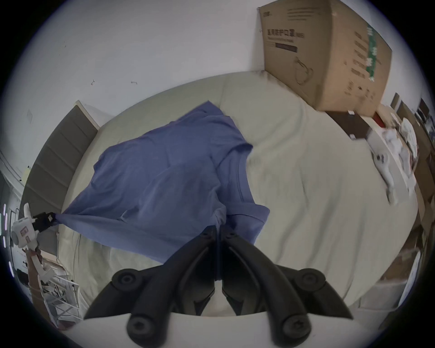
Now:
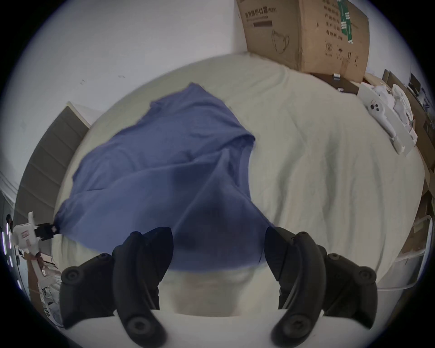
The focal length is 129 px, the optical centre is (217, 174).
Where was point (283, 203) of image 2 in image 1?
[280, 253]
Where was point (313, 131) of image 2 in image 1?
[315, 193]
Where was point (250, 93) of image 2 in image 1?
[268, 141]
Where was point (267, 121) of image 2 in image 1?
[280, 181]
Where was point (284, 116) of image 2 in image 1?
[295, 175]
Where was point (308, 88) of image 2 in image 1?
[321, 136]
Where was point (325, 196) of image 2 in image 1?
[310, 249]
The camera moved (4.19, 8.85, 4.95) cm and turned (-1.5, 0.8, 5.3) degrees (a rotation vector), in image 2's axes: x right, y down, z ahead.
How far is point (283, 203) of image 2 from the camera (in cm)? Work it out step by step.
Match in image 1: (280, 253)
Lens distortion: too large to triangulate
Estimated depth ≈ 13.4 cm
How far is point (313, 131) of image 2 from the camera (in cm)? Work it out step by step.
Match in image 1: (315, 193)
Lens distortion: too large to triangulate
Estimated depth ≈ 17.2 cm
